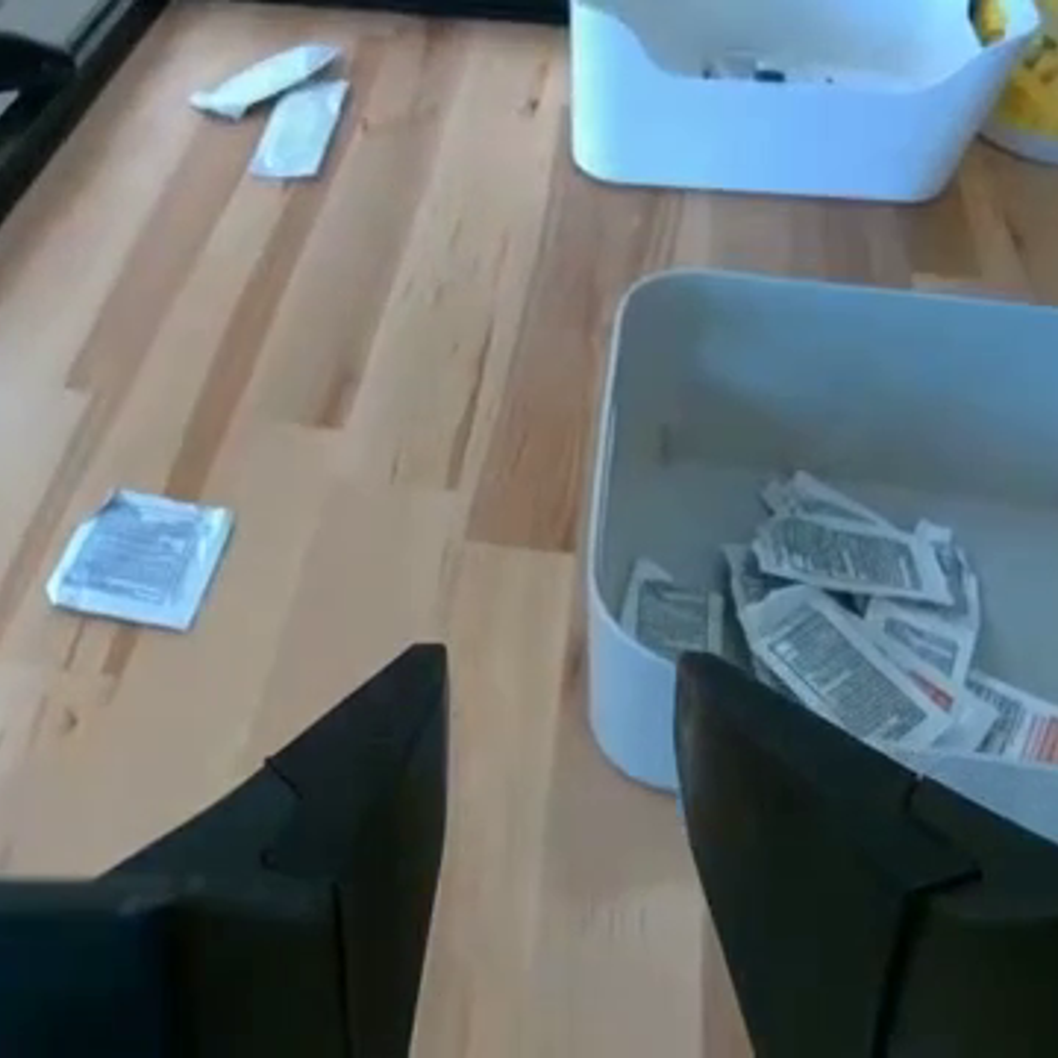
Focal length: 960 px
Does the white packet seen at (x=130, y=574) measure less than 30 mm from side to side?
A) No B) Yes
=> A) No
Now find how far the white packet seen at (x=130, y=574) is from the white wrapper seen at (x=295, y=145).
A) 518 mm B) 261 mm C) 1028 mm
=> B) 261 mm
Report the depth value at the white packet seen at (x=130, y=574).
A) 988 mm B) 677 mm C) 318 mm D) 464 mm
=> C) 318 mm
